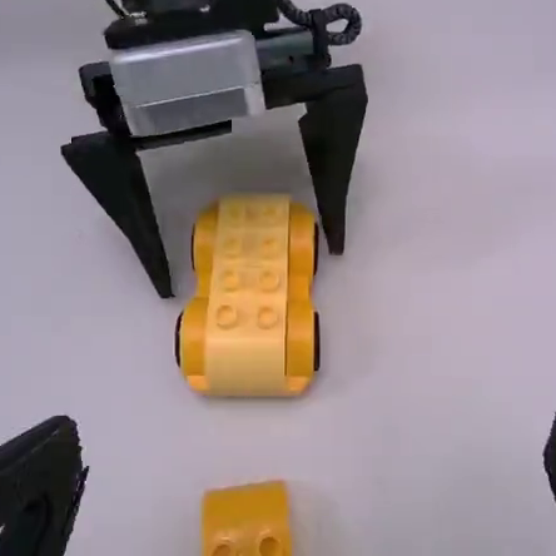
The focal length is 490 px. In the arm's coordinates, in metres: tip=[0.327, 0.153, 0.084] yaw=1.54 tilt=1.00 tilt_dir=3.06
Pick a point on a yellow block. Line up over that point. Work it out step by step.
Yellow block: at (246, 520)
Going straight down, the gripper lands at: (298, 501)
Offset right in the image ≈ -0.020 m
Offset up in the image ≈ -0.009 m
Image right, in the arm's axes = (cos(yaw), sin(yaw)) = (cos(1.54), sin(1.54)) = (0.031, 1.000)
Image up, in the arm's axes = (-sin(yaw), cos(yaw)) = (-1.000, 0.031)
Move = offset right · image right + offset up · image up = -0.020 · (0.031, 1.000) + (-0.009) · (-1.000, 0.031) = (0.008, -0.020) m
Target = tip + move = (0.327, 0.153) + (0.008, -0.020) = (0.335, 0.133) m
Distance to move = √(0.008² + (-0.020)²) = 0.022 m
Lined up before moving (within 0.02 m)? 0.022 ≥ 0.02, so no
